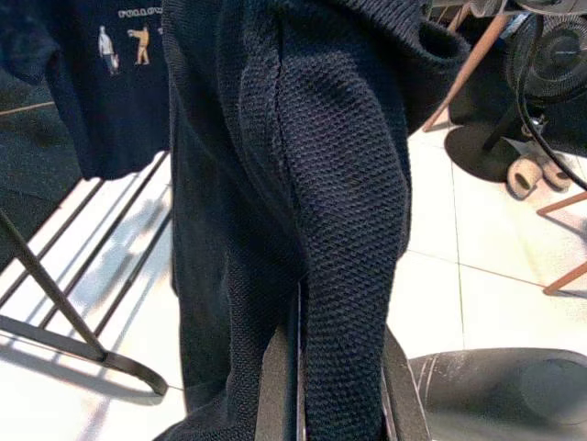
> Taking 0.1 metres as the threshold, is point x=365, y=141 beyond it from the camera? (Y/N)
N.
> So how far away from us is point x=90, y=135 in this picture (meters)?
Around 0.595 metres.
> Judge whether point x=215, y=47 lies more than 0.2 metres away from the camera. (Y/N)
N.
